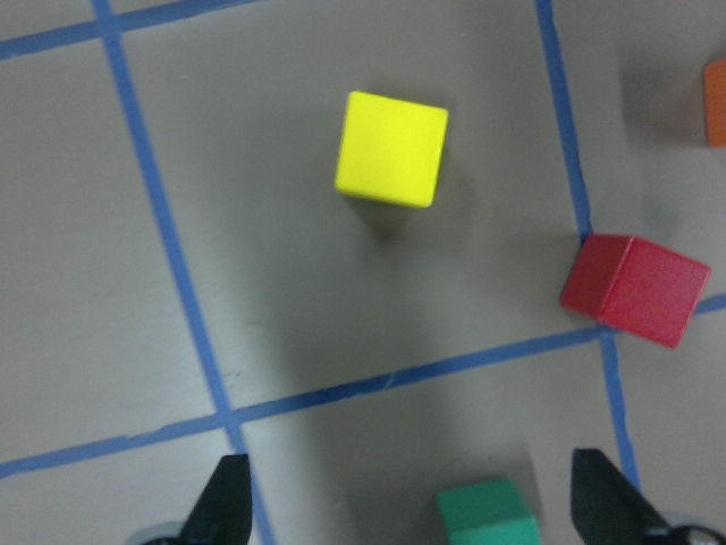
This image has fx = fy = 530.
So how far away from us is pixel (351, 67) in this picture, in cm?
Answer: 29.3
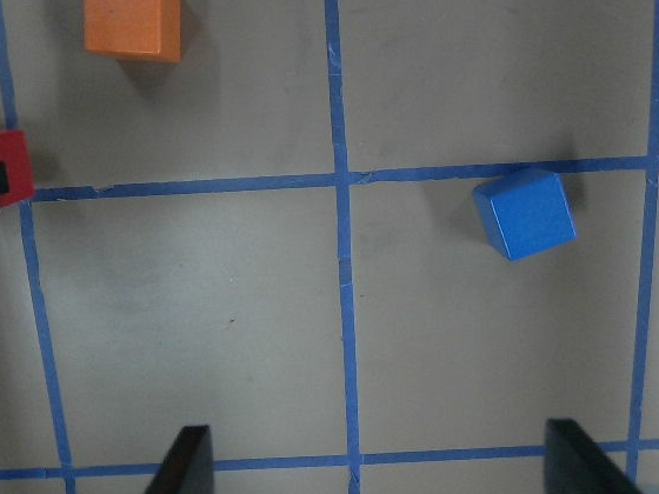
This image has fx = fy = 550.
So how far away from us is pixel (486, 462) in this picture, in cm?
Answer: 46.4
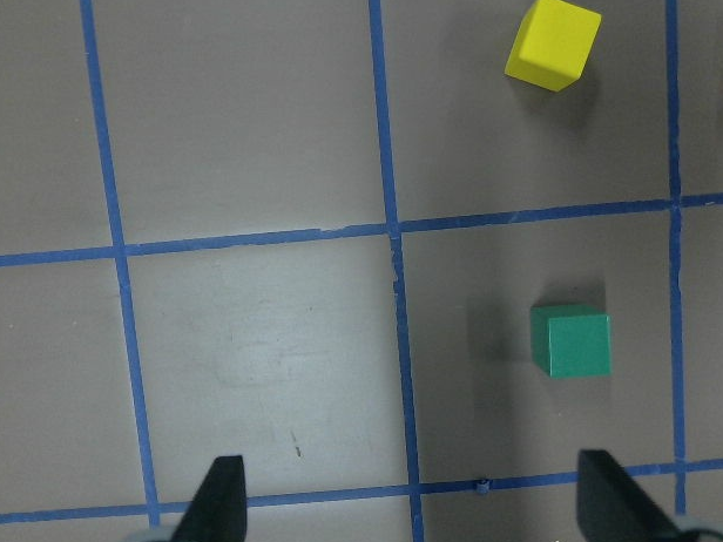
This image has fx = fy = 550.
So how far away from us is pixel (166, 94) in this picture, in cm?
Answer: 45.2
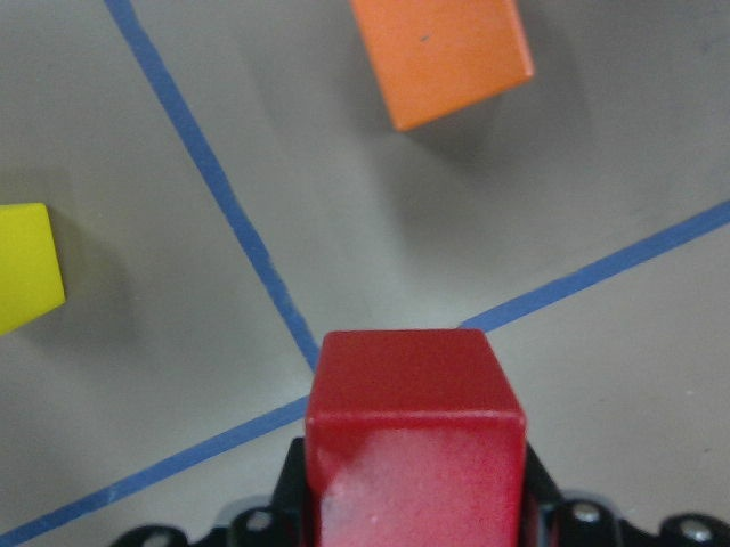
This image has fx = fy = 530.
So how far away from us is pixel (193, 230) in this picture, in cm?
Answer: 24.4
